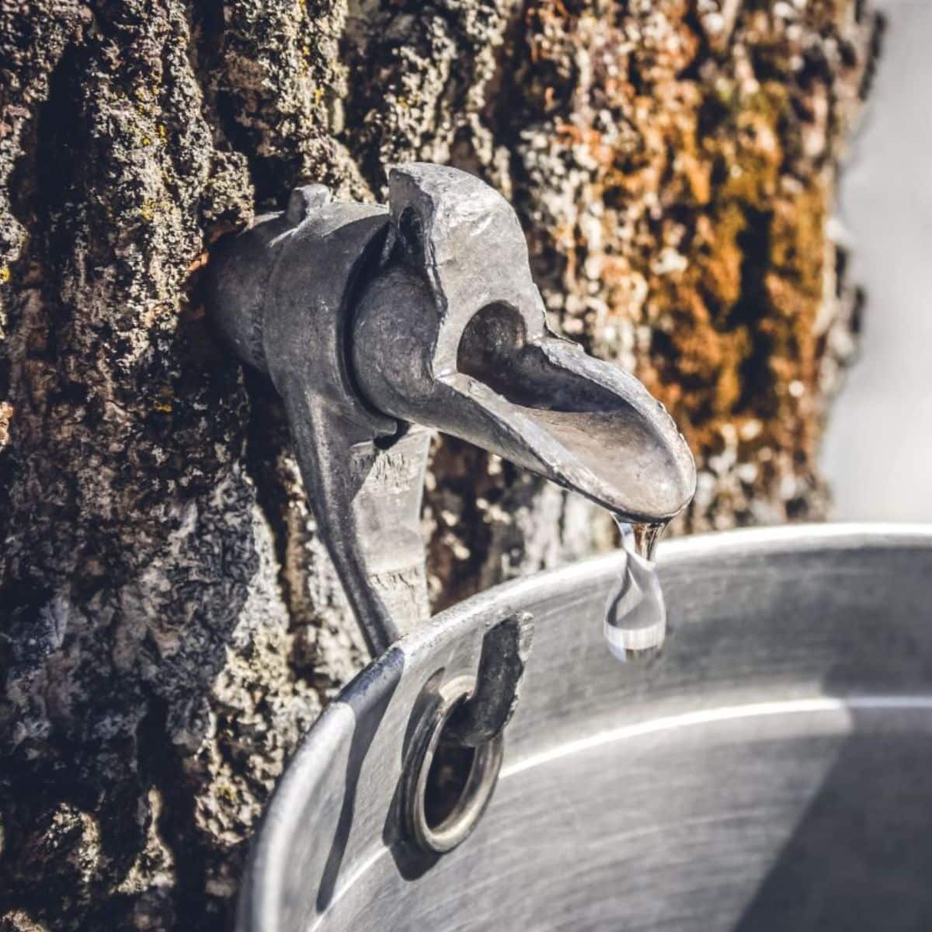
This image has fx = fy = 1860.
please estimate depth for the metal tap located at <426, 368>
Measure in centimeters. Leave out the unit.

21.2

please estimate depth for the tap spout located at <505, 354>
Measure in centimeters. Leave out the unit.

22.1

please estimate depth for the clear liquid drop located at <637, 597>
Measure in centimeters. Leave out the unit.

22.8

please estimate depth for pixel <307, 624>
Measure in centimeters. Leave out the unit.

26.7

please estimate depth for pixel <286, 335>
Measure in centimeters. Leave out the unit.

23.0

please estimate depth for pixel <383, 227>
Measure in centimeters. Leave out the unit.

22.4

